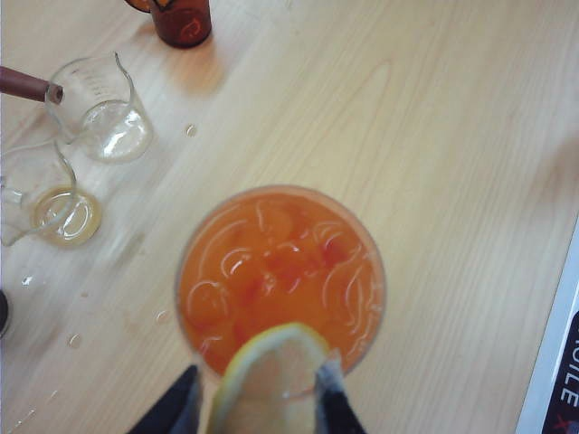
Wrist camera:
In the wrist camera image, does the gripper need to move up or down to point straight at the lemon slice seen at column 264, row 395?
down
What distance is the lemon slice seen at column 264, row 395 from the camera at? In mm, please.
roughly 109 millimetres
